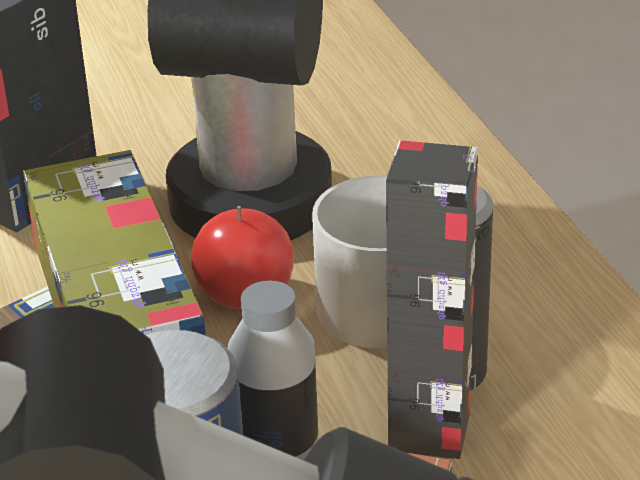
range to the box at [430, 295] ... 865 millimeters.
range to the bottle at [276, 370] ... 876 millimeters.
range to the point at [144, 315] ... 944 millimeters.
